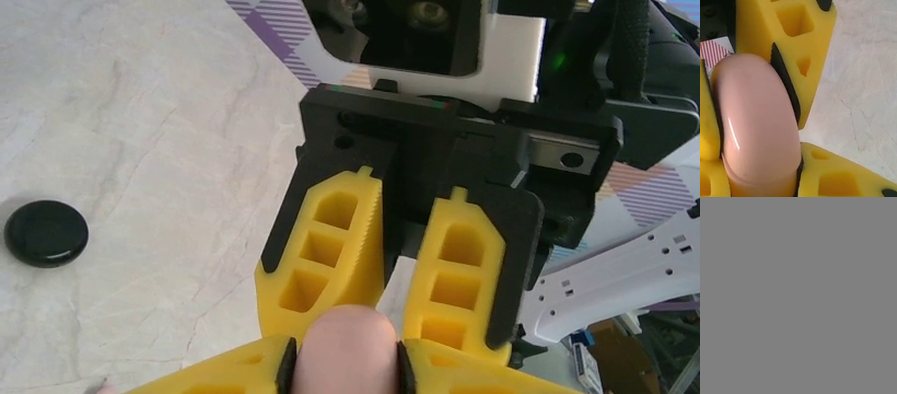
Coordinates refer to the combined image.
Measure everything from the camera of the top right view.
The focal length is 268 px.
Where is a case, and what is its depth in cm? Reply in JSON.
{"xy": [755, 127], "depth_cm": 6.4}
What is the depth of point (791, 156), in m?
0.066
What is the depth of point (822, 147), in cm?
38.7
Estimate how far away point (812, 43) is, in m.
0.080
